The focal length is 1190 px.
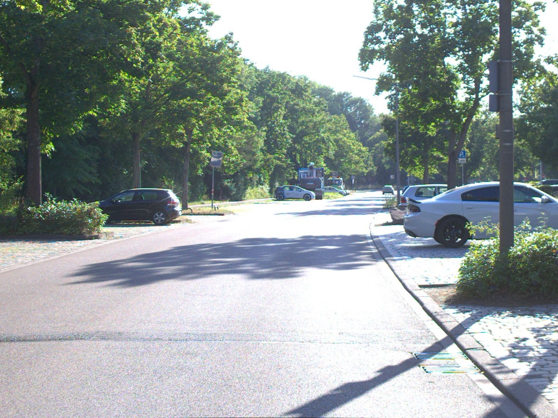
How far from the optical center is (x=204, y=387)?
371 inches

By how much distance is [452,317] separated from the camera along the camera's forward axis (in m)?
14.2

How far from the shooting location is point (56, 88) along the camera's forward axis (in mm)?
36951

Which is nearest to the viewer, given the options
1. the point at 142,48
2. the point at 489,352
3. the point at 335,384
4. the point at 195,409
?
the point at 195,409

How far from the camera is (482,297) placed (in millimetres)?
15409

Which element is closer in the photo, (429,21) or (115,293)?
(115,293)

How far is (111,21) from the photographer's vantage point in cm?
3365

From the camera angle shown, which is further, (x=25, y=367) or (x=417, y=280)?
(x=417, y=280)

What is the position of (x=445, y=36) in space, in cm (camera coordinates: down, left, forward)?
(-607, -586, 4221)

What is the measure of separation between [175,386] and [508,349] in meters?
3.62

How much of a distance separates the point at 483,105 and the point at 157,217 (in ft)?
45.5

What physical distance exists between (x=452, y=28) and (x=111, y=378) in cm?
3453

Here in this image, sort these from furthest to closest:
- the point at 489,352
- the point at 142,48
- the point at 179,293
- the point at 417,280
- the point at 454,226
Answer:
the point at 142,48 → the point at 454,226 → the point at 417,280 → the point at 179,293 → the point at 489,352

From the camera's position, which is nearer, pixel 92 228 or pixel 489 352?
pixel 489 352

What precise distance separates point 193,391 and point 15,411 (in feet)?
4.82

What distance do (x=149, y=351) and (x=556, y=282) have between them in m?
5.93

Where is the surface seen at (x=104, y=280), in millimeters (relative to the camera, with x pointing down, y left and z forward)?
(1179, 2883, 19669)

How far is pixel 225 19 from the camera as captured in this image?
166ft

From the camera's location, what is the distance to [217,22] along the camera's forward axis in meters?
50.5

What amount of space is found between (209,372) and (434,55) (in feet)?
110

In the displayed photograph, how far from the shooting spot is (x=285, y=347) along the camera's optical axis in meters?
11.8

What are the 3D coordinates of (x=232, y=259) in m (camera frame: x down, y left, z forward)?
(1.05, 0.98, 25.06)

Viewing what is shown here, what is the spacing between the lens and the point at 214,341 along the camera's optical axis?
1217 centimetres
